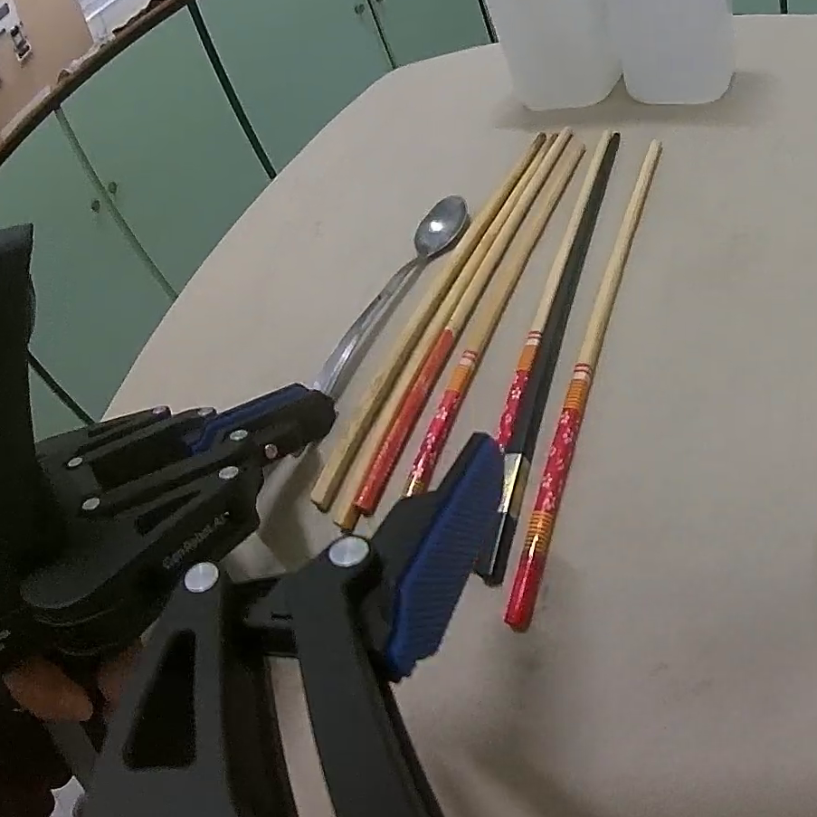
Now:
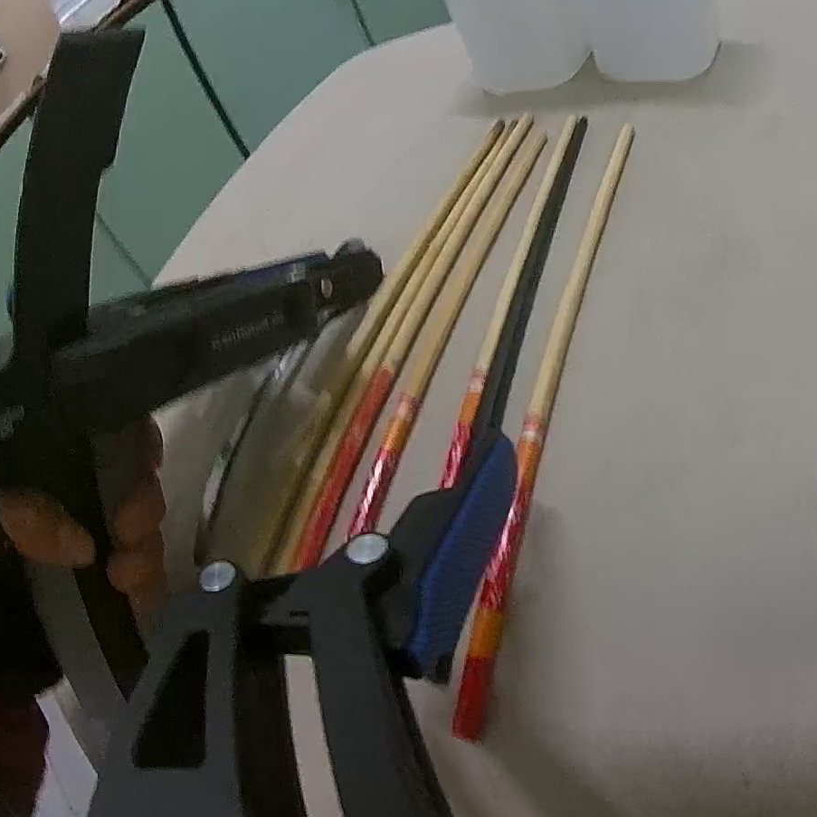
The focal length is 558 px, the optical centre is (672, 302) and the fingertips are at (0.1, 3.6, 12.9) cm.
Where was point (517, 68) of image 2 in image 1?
[556, 87]
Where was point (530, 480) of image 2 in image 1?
[564, 470]
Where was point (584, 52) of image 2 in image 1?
[616, 76]
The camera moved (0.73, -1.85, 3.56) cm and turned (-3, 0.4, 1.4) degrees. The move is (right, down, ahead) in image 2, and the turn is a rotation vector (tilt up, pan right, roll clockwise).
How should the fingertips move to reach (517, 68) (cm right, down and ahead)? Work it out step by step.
Same point in image 1: (556, 87)
Lens distortion: too large to triangulate
Estimated depth ≈ 28.4 cm
Right of the camera ≈ -8.7 cm
Down from the camera ≈ -13.1 cm
Offset = (right, down, depth) − fingertips = (-8.7, -13.1, 28.4) − (0.1, 3.6, 12.9) = (-8.8, -16.7, 15.5) cm
Is that point where the fingertips would close? no
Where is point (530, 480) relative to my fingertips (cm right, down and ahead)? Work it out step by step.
Same point in image 1: (564, 470)
Lens distortion: too large to triangulate
Estimated depth ≈ 14.0 cm
Right of the camera ≈ -3.8 cm
Down from the camera ≈ 4.8 cm
Offset = (right, down, depth) − fingertips = (-3.8, 4.8, 14.0) − (0.1, 3.6, 12.9) = (-3.9, 1.2, 1.1) cm
Is that point where the fingertips would close? maybe
